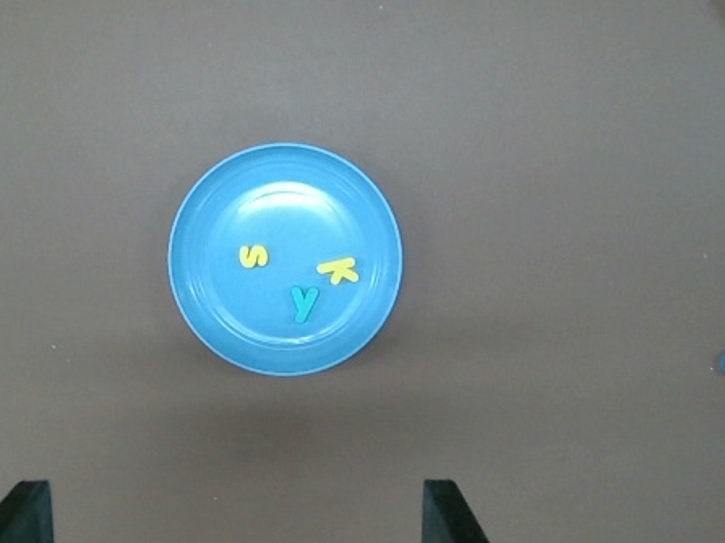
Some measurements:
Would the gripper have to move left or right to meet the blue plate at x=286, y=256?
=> right
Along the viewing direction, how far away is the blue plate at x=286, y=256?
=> 0.549 m
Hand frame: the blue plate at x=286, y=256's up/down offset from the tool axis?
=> 0.028 m up
